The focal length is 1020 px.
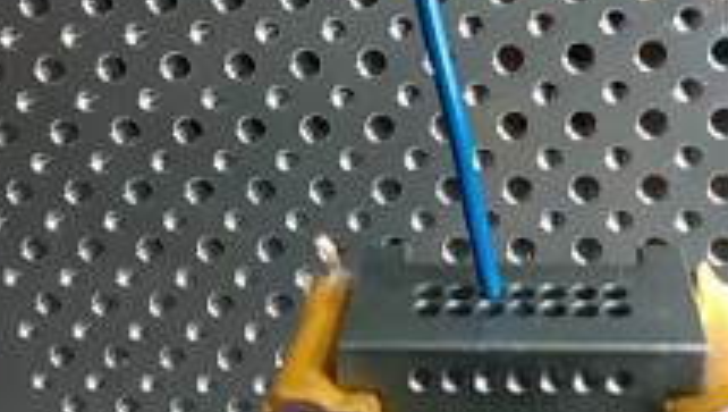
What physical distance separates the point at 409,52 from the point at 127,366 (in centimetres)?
15.3

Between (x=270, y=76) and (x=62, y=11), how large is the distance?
0.064 m

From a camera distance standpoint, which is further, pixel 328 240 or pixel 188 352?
pixel 188 352

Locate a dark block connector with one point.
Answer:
(522, 328)

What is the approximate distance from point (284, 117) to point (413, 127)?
0.130 feet

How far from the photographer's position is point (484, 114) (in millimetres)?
295

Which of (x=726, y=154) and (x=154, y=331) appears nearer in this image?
(x=726, y=154)

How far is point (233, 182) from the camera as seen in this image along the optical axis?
0.326 m

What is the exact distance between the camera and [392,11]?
0.290 m

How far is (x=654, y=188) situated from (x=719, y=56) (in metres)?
0.044

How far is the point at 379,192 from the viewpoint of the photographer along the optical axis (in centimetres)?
31.7

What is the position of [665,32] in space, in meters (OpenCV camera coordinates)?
(0.082, -0.048, 0.272)

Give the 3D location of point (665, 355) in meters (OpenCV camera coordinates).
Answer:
(0.032, 0.016, 0.106)

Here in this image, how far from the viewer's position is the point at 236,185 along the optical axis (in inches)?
12.85

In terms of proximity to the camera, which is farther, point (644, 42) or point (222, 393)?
point (222, 393)

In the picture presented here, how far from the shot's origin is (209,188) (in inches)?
13.18

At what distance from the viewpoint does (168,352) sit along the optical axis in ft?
1.190

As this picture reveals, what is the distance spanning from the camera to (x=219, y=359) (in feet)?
1.167
